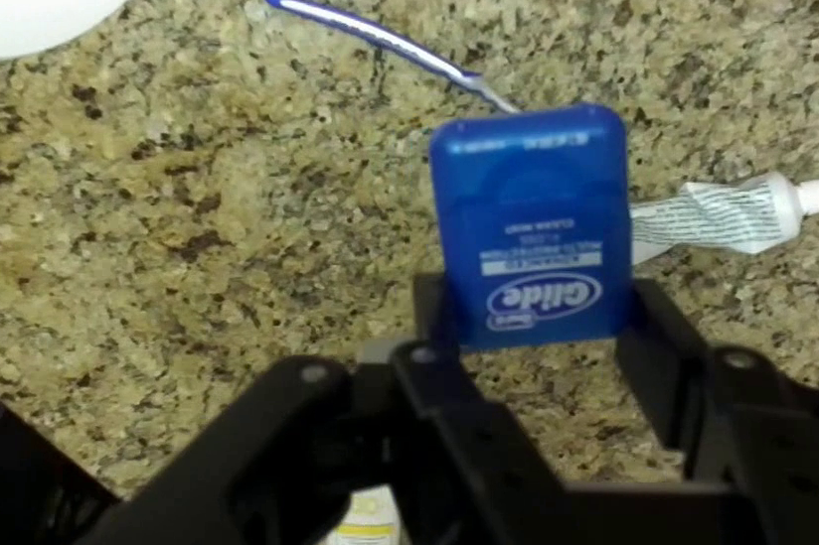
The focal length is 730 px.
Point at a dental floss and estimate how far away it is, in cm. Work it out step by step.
Position in the image: (534, 216)
Opposite edges: (524, 113), (547, 344)
Apparent span = √((547 − 524)² + (344 − 113)²) = 232 px
Physical span ≈ 5.2 cm
Depth = focal length × physical span ÷ apparent span = 730 × 5.2 ÷ 232 = 16.4 cm
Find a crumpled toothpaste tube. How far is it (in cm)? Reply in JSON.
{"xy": [732, 213], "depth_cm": 36.3}
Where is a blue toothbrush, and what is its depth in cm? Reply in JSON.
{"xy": [374, 32], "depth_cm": 36.3}
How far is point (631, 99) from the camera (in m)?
0.375
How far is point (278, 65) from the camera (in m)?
0.377
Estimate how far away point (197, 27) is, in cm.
37.2
